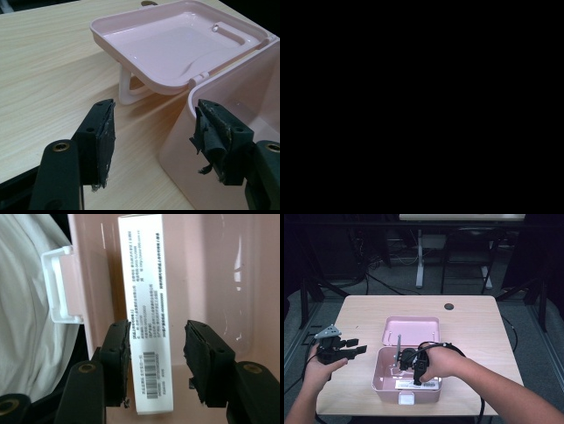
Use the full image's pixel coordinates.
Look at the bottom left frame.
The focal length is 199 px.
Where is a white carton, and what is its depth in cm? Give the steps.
Position in the image: (145, 305)
Edge pixels: (126, 315), (168, 312)
Span in pixels = √((168 − 126)² + (315 − 312)²) = 42 px
Actual span ≈ 2.9 cm
Distance = focal length × actual span / span in pixels = 199 × 2.9 / 42 = 13.7 cm
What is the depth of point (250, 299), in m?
0.225
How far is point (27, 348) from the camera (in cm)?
24.4
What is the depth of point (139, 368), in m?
0.144
